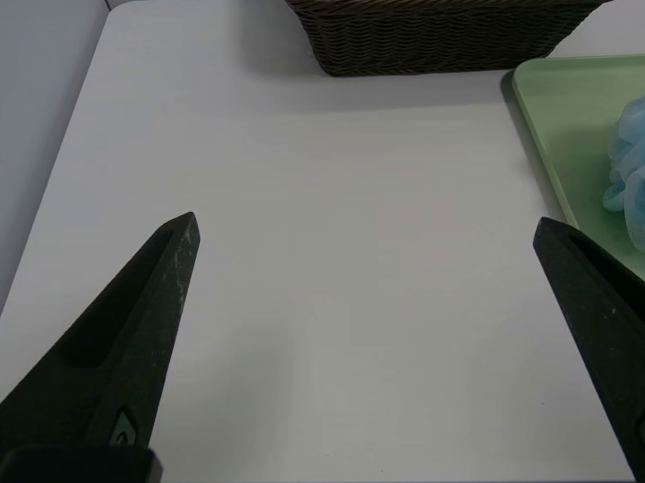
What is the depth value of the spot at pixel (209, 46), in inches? 19.3 inches.
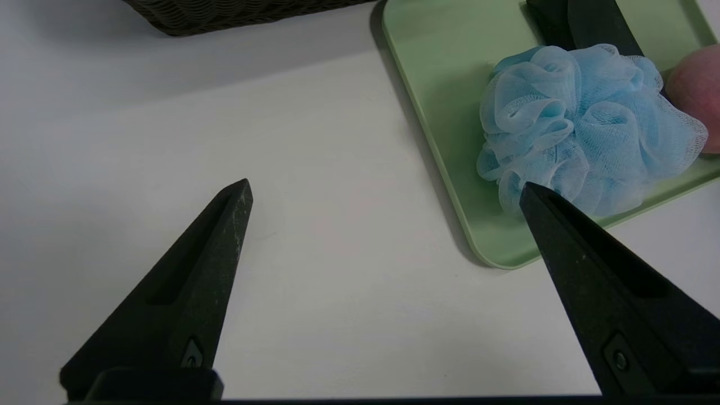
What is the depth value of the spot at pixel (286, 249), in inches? 10.8 inches.
